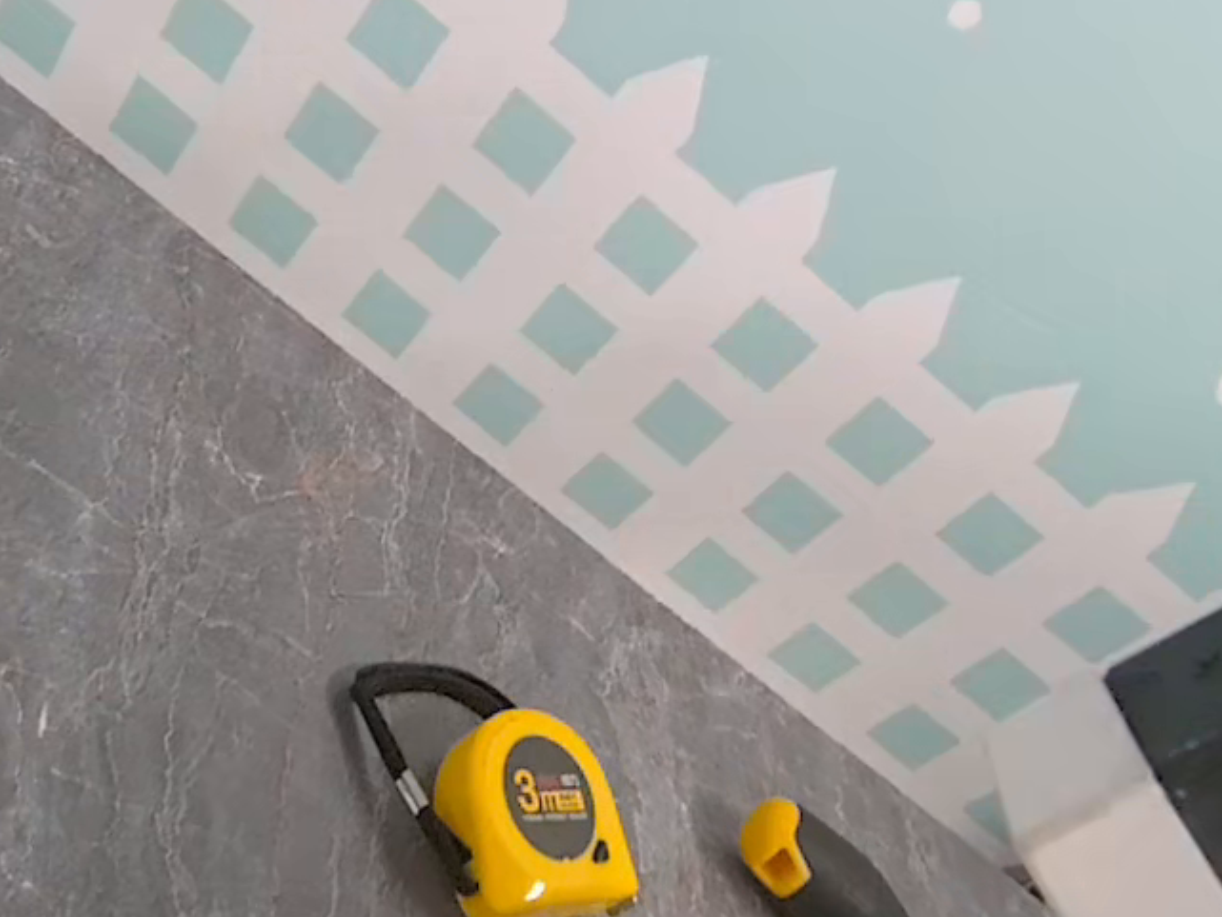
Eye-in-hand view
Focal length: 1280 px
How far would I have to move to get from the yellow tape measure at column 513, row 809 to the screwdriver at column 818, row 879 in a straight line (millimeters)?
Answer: 127
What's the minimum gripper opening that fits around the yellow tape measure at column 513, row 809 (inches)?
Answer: 2.3
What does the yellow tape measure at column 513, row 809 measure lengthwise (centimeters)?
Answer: 8.2
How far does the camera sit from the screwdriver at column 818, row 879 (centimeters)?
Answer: 42.6
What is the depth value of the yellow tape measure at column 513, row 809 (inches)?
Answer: 14.5
